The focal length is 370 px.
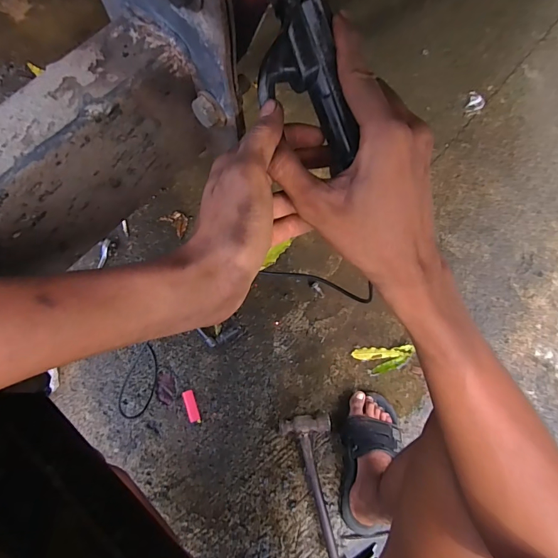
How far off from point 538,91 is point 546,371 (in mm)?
866

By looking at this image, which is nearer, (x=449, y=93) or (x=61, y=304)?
(x=61, y=304)

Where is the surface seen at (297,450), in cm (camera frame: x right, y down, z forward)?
(3.6, 36.6, 79.7)

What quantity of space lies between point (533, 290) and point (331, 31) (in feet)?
3.12

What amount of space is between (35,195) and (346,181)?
0.19m

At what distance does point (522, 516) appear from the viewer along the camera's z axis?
257mm

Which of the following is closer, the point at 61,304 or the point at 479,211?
the point at 61,304

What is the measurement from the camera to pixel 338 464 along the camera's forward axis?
2.612 ft

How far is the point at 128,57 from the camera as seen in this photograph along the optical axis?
21.9 centimetres

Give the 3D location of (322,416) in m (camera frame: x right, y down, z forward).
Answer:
(0.090, 0.292, 0.797)

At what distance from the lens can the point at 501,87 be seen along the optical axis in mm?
1192

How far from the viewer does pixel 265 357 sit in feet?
2.83

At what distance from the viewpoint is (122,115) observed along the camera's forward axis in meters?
0.22

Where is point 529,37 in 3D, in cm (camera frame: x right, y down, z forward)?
(81.2, -78.7, 126.7)

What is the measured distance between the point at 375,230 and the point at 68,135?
0.617 ft

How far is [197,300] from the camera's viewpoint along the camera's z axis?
0.641 ft

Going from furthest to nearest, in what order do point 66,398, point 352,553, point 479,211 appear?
1. point 479,211
2. point 66,398
3. point 352,553

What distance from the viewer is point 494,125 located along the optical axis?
114.5 cm

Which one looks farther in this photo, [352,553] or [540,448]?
[352,553]

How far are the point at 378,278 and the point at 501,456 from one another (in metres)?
0.15

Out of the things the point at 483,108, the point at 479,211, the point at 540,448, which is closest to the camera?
the point at 540,448

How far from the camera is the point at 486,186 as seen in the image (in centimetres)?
106.3

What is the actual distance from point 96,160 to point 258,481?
738mm
